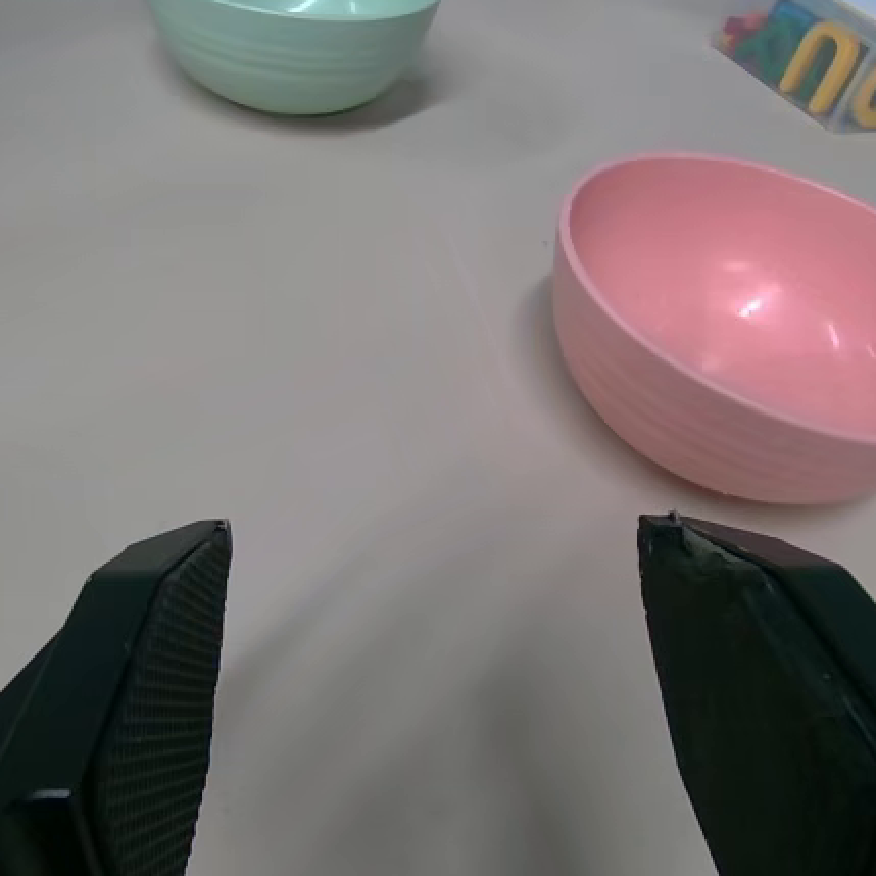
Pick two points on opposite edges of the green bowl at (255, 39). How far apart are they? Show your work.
Real size ≈ 10.3 cm
Edges: (164, 39), (421, 39)
Size in pixels = 421 - 164 = 257 px
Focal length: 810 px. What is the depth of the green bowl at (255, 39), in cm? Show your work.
Distance from the camera = focal length · real size / size in pixels = 810 · 10.3 / 257 = 32.5 cm
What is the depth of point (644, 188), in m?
0.264
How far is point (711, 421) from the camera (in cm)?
19.4
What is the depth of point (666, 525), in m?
0.096
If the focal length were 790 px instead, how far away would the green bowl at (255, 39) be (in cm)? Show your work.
Distance from the camera = focal length · real size / size in pixels = 790 · 10.3 / 257 = 31.7 cm
